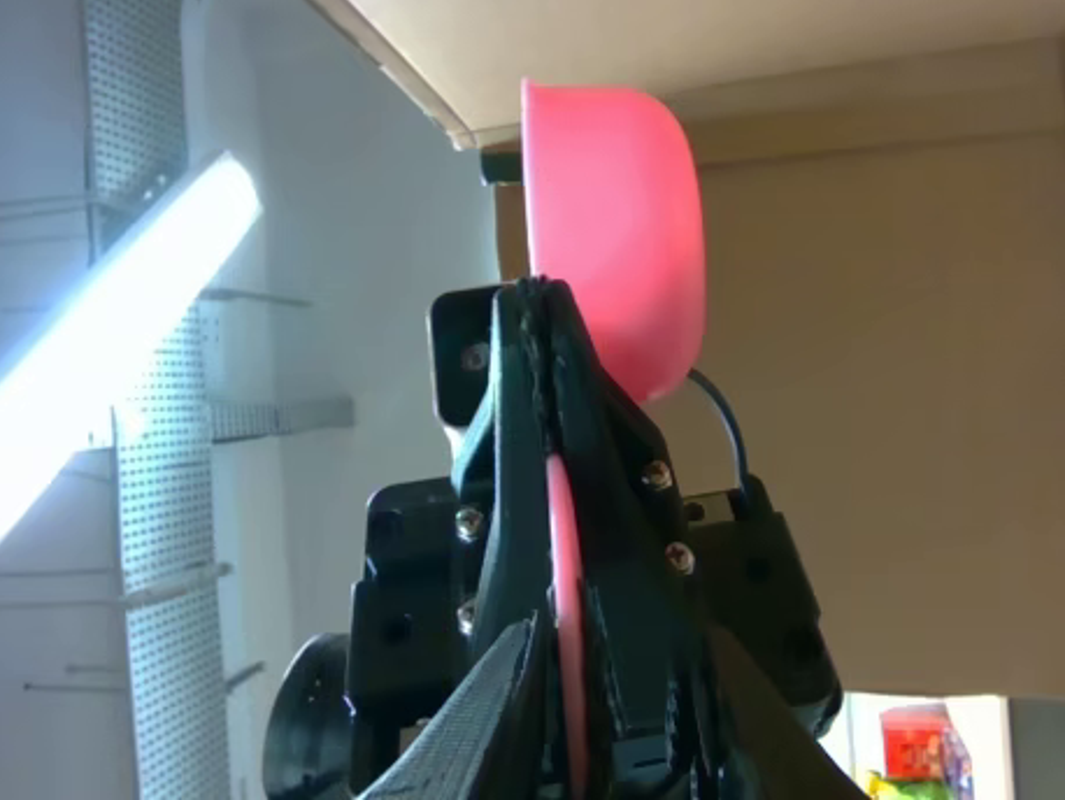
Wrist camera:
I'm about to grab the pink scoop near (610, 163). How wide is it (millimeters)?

about 32 millimeters

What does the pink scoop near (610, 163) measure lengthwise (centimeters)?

about 6.1 centimeters

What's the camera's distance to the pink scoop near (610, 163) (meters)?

about 0.141 meters

